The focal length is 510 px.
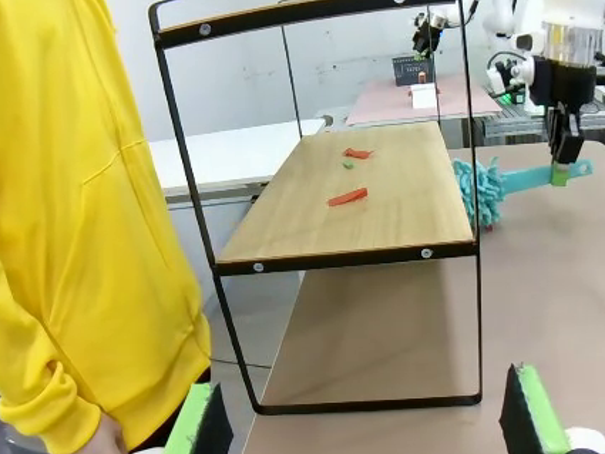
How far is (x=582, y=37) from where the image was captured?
51.9 cm

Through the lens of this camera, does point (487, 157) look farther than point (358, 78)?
No

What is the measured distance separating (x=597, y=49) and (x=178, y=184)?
1.015m

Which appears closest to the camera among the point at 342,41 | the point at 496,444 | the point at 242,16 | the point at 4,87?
the point at 242,16

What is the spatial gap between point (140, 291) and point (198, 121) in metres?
2.166

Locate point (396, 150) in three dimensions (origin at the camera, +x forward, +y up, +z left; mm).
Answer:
(591, 91, -110)

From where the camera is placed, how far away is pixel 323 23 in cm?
331.9

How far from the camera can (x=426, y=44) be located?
6.847 feet

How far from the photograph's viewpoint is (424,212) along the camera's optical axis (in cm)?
41.4

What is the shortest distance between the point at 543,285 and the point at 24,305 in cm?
56.9

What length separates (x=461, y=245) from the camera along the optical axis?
1.178 feet

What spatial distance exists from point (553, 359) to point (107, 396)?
47.2cm

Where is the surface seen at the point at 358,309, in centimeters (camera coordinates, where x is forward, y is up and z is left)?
(58.9, -9.6, -6.4)

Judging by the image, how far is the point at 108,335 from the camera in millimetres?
524

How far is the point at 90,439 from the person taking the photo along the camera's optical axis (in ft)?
1.496

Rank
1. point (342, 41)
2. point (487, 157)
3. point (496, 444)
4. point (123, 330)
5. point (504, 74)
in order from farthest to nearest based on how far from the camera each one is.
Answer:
point (342, 41), point (487, 157), point (504, 74), point (123, 330), point (496, 444)

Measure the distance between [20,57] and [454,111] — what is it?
5.480 ft

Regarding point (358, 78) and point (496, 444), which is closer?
point (496, 444)

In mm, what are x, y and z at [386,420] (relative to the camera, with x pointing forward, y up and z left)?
(419, -168, -72)

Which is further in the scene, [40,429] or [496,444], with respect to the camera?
[40,429]

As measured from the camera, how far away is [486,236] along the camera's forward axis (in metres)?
0.697

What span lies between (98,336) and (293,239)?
0.259 m

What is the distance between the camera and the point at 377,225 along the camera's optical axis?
1.339ft
